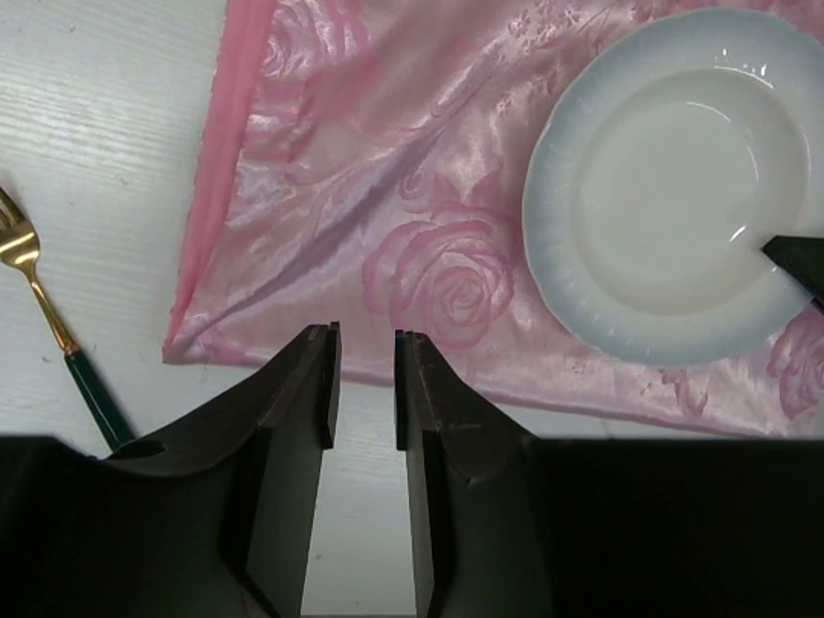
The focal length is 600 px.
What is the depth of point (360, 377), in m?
0.392
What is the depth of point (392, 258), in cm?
38.6
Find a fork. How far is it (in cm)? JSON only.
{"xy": [9, 234], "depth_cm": 31.8}
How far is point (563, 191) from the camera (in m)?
0.348
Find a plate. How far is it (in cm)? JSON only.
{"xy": [711, 138], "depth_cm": 36.6}
